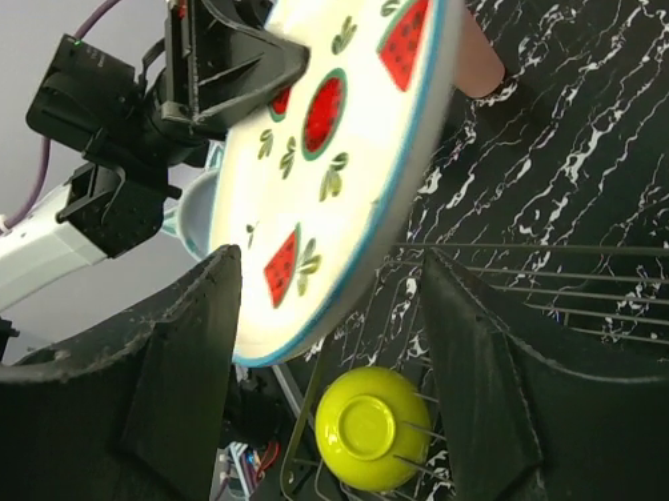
Right now, the yellow-green bowl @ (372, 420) is 14.0 inches from the gripper tips.
In the pointing direction, the distance still to close between the jaws and the peach branch-patterned plate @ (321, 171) is 2.4 inches.
